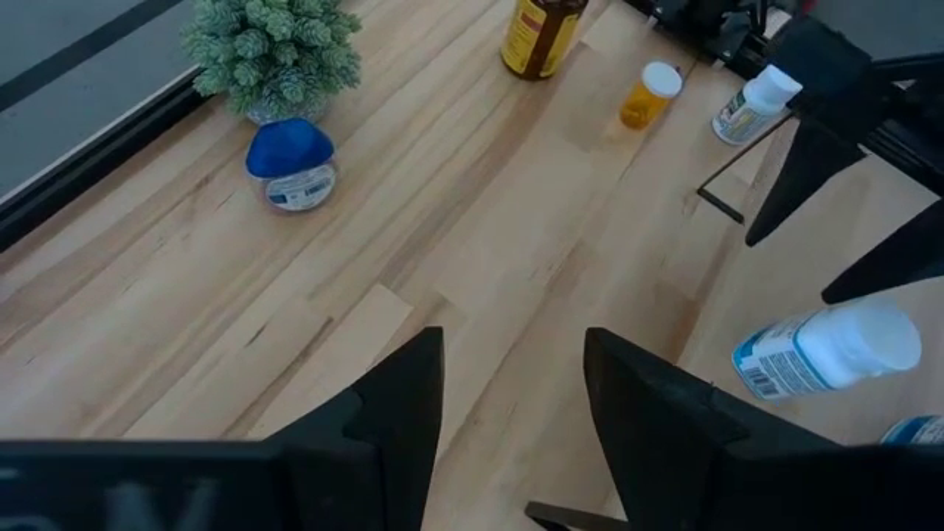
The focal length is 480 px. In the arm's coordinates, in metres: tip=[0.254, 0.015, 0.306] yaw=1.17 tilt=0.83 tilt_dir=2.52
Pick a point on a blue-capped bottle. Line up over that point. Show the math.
Blue-capped bottle: pixel (289, 160)
Where the gripper would land: (398, 460)
Gap right in the image ≈ -0.109 m
Gap up in the image ≈ 0.213 m
Image right, in the arm's axes = (cos(yaw), sin(yaw)) = (cos(1.17), sin(1.17)) = (0.390, 0.921)
Image up, in the arm's axes = (-sin(yaw), cos(yaw)) = (-0.921, 0.390)
Move = gap right * image right + gap up * image up = -0.109 * (0.390, 0.921) + 0.213 * (-0.921, 0.390) = (-0.239, -0.017) m
New position = tip + move = (0.254, 0.015) + (-0.239, -0.017) = (0.015, -0.002) m
Distance to move = sqrt((-0.239)^2 + (-0.017)^2) = 0.240 m
Lined up to begin with (within 0.02 m)? 0.240 >= 0.02, so no
